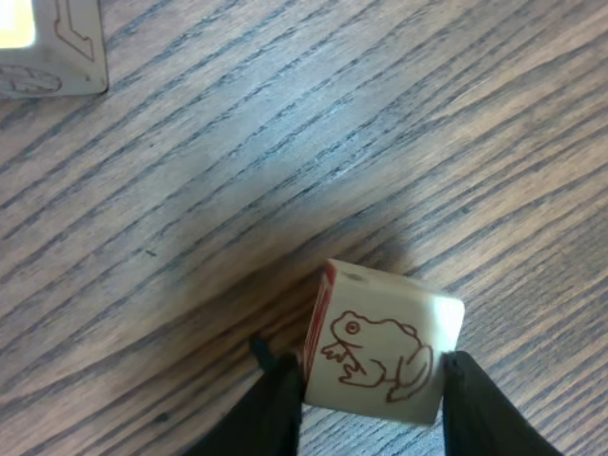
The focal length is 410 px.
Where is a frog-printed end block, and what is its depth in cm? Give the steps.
Pixel: (386, 321)
Edges: (310, 329), (439, 361)
Apparent size = sqrt((439 - 310)^2 + (361 - 329)^2) = 133 px
Real size: about 2.9 cm
Distance from the camera = focal length * real size / apparent size = 410 * 2.9 / 133 = 8.9 cm
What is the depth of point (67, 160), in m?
0.10
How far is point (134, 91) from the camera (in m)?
0.11
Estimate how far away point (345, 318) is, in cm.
8.7
